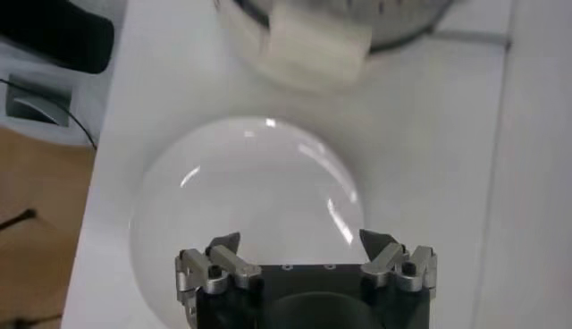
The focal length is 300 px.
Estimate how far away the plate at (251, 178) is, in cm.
39.6
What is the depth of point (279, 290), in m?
0.145
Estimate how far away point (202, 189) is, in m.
0.401
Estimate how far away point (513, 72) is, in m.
0.482
